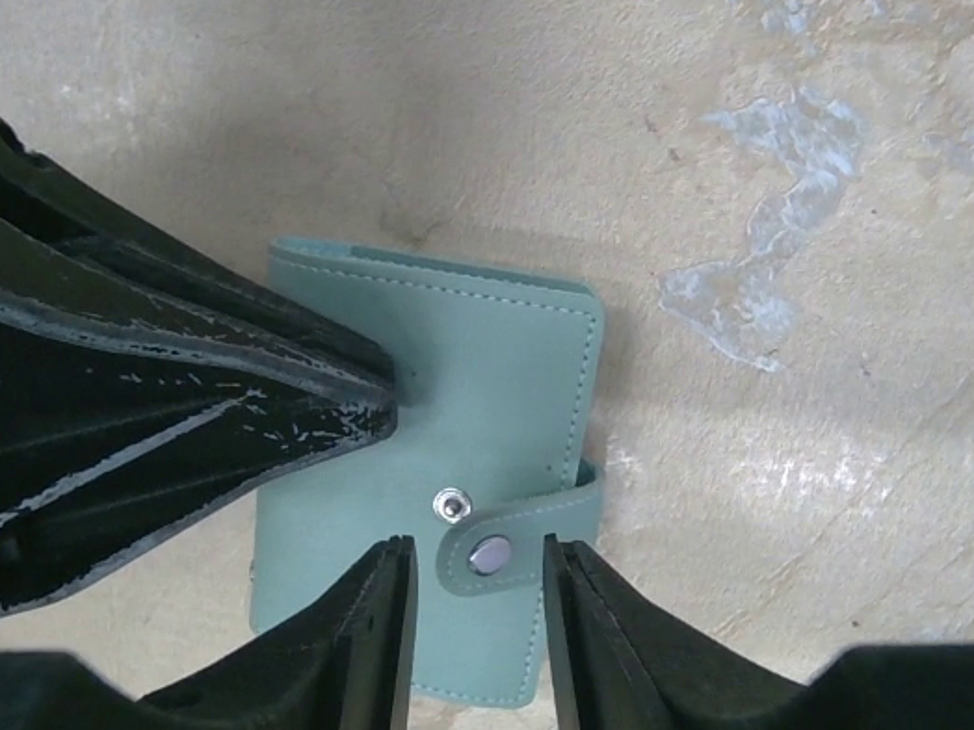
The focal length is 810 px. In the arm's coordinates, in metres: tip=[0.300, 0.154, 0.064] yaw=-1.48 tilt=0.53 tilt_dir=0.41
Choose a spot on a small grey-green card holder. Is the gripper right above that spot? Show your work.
Small grey-green card holder: at (474, 483)
Where the gripper would land: (502, 522)
Offset right in the image ≈ -0.009 m
Offset up in the image ≈ 0.003 m
Image right, in the arm's axes = (cos(yaw), sin(yaw)) = (cos(-1.48), sin(-1.48)) = (0.091, -0.996)
Image up, in the arm's axes = (-sin(yaw), cos(yaw)) = (0.996, 0.091)
Move = offset right × image right + offset up × image up = -0.009 × (0.091, -0.996) + 0.003 × (0.996, 0.091) = (0.002, 0.009) m
Target = tip + move = (0.300, 0.154) + (0.002, 0.009) = (0.302, 0.163) m
Distance to move = √(0.002² + 0.009²) = 0.009 m
Lined up (within 0.02 m)? 0.009 < 0.02, so yes
